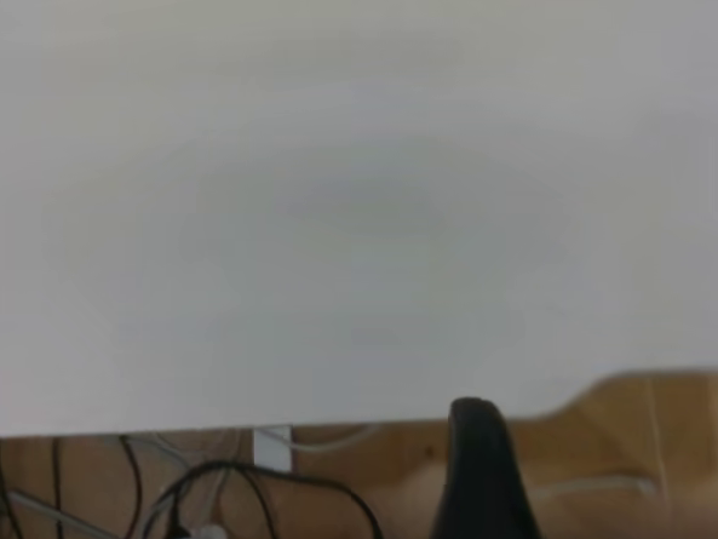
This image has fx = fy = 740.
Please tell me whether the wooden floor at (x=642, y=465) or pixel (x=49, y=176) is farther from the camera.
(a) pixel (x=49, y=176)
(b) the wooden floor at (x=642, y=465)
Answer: (b)
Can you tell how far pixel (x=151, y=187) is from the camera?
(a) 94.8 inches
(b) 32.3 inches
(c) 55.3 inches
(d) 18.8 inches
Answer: (d)
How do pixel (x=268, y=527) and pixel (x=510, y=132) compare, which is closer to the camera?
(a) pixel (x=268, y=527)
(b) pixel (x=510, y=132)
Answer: (b)
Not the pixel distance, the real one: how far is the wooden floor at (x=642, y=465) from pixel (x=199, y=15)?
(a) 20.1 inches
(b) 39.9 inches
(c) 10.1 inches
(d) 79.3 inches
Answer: (b)
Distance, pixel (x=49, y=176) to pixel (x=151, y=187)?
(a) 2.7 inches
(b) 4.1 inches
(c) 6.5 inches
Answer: (a)
